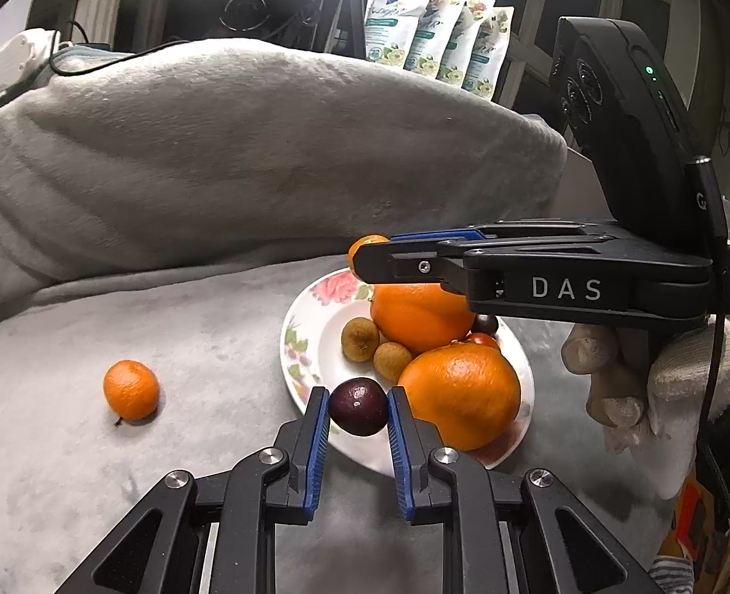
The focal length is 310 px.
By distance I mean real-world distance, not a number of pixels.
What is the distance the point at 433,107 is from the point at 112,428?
0.366 m

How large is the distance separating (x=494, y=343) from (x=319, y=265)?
6.91 inches

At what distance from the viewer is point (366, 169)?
0.875 feet

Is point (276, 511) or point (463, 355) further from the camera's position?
point (463, 355)

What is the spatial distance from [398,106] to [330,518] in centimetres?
30.9

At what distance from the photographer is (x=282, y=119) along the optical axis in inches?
7.88

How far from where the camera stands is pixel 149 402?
14.3 centimetres

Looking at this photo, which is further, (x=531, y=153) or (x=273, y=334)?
(x=531, y=153)

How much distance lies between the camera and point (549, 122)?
135.1cm

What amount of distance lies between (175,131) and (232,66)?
61 millimetres

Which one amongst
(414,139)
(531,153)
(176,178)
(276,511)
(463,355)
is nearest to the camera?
(276,511)

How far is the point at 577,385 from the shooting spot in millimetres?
239

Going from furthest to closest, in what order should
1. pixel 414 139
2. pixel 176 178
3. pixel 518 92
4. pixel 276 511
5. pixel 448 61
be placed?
pixel 518 92 > pixel 448 61 > pixel 414 139 > pixel 176 178 > pixel 276 511

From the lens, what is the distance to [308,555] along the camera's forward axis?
0.115 metres

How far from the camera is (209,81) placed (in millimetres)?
159

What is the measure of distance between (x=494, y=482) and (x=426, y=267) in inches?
3.25

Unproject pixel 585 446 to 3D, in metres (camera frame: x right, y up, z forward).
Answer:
(0.182, -0.118, 0.187)

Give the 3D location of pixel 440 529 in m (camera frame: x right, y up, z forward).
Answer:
(0.043, -0.127, 0.135)

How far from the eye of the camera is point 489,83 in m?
0.437

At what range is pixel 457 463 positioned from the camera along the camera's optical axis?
72 millimetres

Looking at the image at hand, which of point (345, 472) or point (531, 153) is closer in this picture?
point (345, 472)

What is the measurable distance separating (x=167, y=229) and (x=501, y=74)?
5.022 ft

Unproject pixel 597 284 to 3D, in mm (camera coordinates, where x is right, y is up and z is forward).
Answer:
(61, 4, 66)
